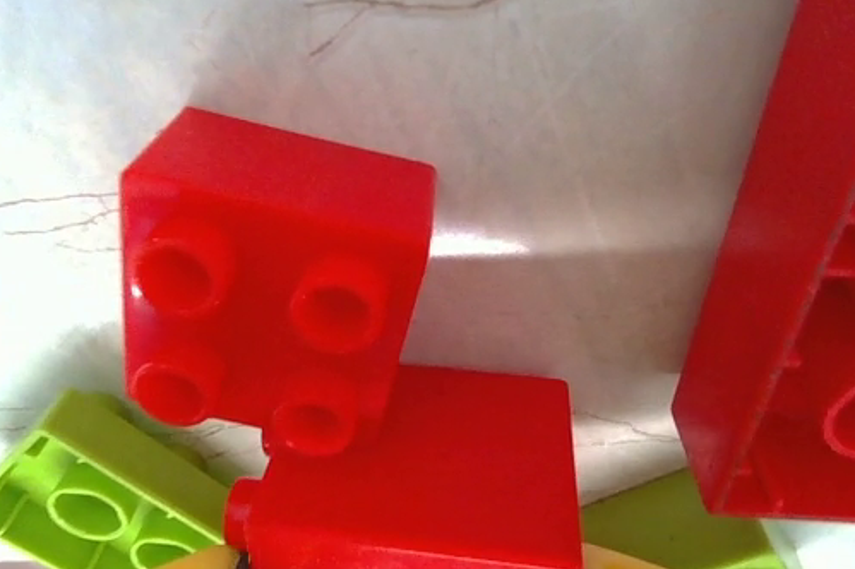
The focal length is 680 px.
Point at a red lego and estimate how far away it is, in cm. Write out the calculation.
Pixel: (417, 506)
Opposite edges: (247, 500), (580, 546)
Size in pixels = √((580 − 247)² + (546 − 500)²) = 336 px
Physical size ≈ 4.0 cm
Depth = focal length × physical size / size in pixels = 680 × 4.0 / 336 = 8.1 cm
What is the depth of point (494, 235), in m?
0.087
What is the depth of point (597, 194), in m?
0.082
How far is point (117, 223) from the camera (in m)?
0.090
